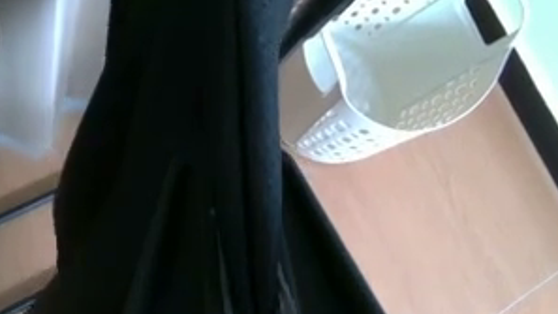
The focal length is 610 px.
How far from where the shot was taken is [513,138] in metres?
1.719

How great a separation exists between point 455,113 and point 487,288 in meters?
0.529

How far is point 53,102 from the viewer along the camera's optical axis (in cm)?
95.4

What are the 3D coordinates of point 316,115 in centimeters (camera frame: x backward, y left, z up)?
(-121.0, -6.7, 8.0)

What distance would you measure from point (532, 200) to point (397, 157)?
1.297 feet

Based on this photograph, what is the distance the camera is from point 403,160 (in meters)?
1.564

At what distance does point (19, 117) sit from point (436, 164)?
1030 millimetres

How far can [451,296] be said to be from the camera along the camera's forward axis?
1.497 metres

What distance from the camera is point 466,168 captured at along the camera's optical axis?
163.1 cm

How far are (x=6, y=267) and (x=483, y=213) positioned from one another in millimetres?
1148

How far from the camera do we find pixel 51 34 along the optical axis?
0.698 meters

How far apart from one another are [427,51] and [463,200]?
0.400 m

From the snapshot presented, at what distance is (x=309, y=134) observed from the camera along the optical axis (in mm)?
1282

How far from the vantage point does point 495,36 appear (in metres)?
1.314

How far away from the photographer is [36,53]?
749 mm

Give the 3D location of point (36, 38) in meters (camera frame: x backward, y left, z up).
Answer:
(-0.707, 0.294, 0.144)

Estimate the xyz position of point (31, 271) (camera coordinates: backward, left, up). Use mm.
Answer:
(-1106, 478, -220)
